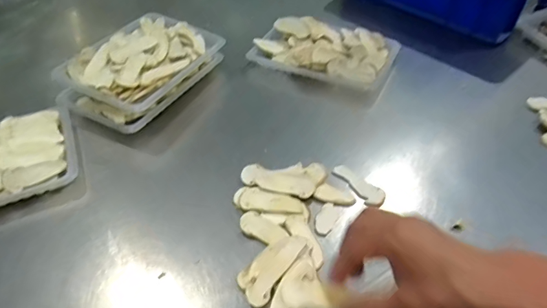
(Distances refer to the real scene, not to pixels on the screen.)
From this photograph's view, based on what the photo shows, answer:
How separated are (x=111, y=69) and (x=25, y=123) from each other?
12.6 cm

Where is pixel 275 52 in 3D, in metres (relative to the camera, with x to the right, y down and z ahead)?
(0.004, -0.163, 0.658)

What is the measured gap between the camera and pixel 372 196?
45.8 cm

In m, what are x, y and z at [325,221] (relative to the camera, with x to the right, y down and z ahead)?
(0.055, 0.072, 0.436)

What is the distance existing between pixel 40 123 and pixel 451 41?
687 mm

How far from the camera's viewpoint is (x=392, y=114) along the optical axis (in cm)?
61.5

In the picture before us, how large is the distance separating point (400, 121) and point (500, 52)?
0.842 feet

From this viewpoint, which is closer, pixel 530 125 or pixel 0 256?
pixel 0 256

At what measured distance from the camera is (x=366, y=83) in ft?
1.873

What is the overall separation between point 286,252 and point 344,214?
3.46 inches

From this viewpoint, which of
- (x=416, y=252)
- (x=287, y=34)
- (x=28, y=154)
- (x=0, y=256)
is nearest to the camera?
(x=416, y=252)

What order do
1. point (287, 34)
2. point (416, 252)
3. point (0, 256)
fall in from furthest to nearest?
point (287, 34)
point (0, 256)
point (416, 252)

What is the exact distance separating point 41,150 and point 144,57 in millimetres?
176

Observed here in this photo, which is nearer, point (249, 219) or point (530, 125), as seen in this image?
point (249, 219)

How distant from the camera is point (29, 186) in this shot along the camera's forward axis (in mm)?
458

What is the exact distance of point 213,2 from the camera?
3.214 feet

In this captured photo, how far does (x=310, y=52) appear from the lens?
637 millimetres

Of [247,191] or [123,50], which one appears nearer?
[247,191]

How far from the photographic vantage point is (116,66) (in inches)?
21.09

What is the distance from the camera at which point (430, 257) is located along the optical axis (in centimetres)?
27.0

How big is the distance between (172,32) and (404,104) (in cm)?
36.5

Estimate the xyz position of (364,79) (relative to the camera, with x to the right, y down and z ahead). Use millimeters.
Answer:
(128, -104, 576)

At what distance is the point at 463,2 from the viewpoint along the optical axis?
674 mm
